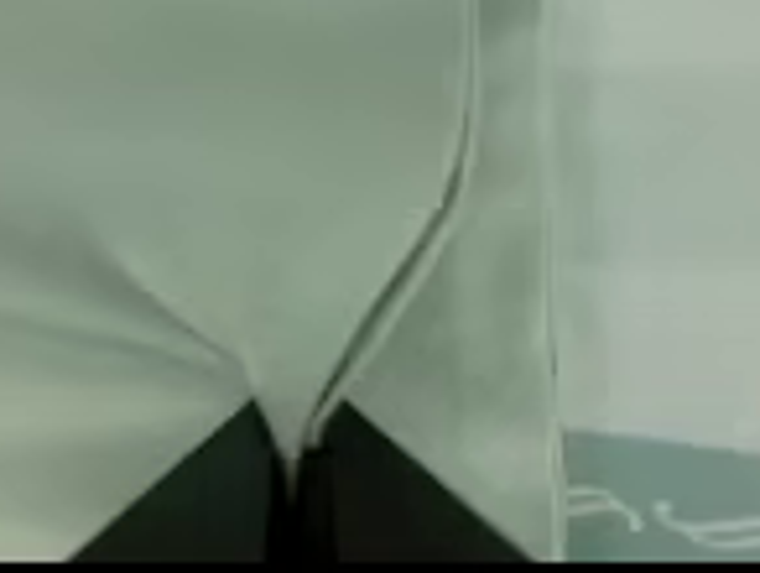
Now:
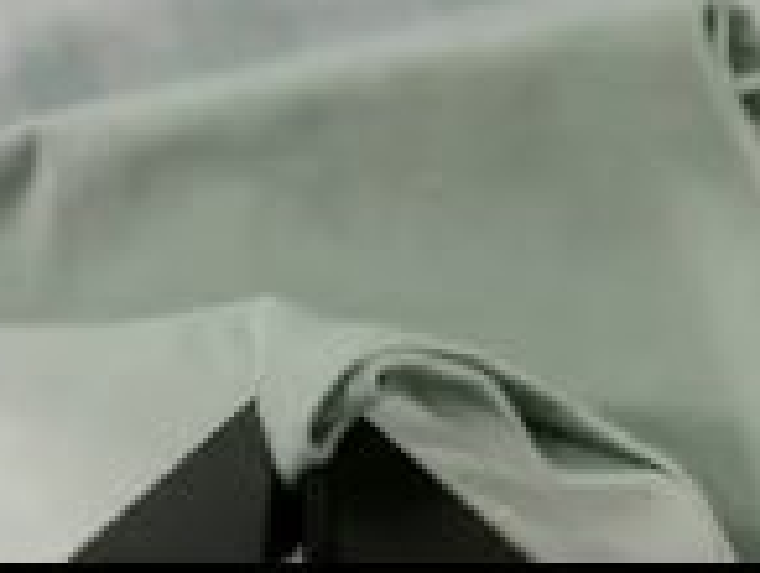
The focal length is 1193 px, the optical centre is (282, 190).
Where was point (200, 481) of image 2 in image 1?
on the gripper
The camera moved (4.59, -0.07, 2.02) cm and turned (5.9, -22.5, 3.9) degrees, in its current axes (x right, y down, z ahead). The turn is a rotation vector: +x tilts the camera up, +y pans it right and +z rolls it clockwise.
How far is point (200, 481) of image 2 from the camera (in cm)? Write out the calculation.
In image 1: it moves with the camera, so can't triangulate
Estimated depth ~ 15.3 cm
